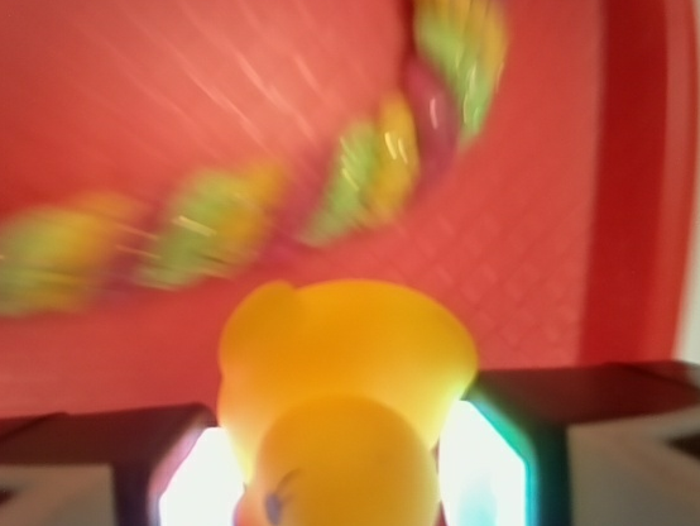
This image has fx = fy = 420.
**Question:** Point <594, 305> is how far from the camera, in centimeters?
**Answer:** 11.0 cm

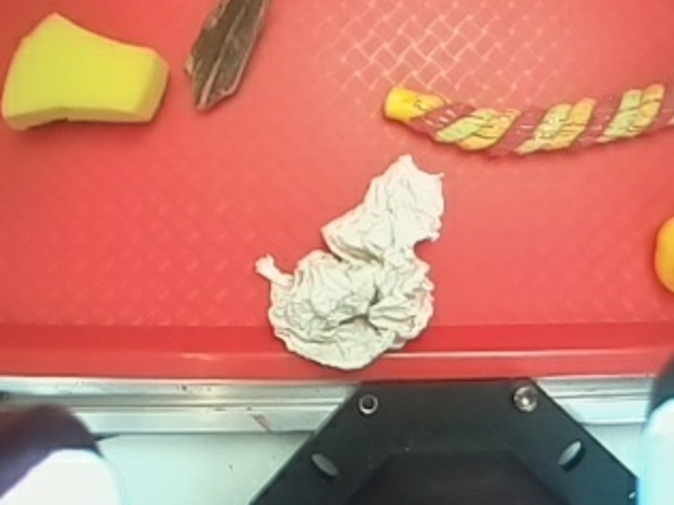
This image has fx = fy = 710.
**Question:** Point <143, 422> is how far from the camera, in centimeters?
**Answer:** 30.1 cm

